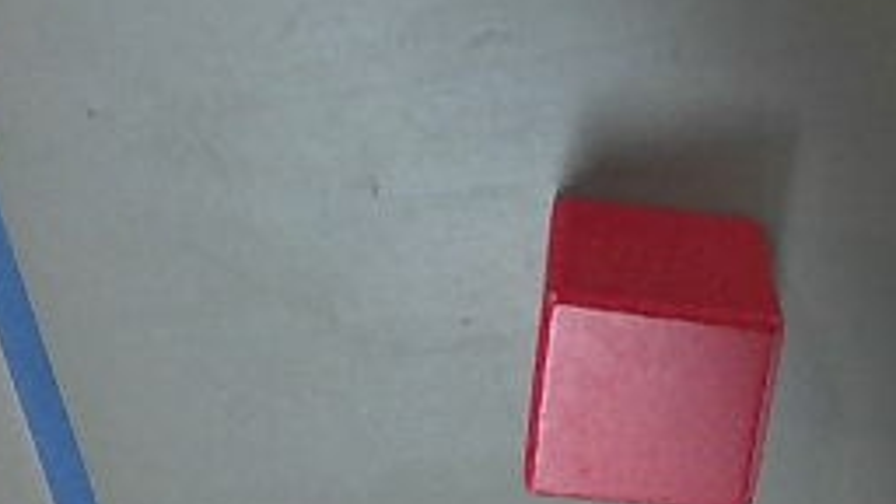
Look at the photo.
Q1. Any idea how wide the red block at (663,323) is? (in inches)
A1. 1.9

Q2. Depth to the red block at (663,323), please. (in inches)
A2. 12.8

